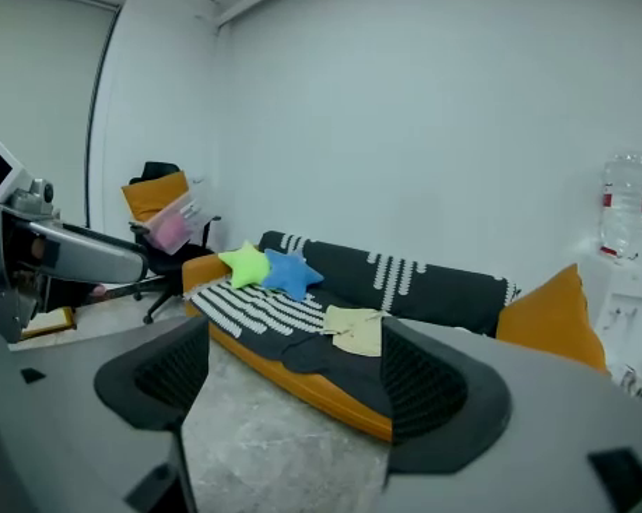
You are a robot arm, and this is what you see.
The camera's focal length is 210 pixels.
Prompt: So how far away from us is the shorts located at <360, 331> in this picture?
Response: I'd say 0.904 m.

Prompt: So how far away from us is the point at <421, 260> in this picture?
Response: I'd say 1.104 m.

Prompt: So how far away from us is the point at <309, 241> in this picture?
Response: I'd say 1.363 m.

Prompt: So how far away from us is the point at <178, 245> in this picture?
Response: I'd say 1.260 m.

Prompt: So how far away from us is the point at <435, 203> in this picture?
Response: I'd say 1.010 m.

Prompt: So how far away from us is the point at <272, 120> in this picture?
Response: I'd say 1.342 m.

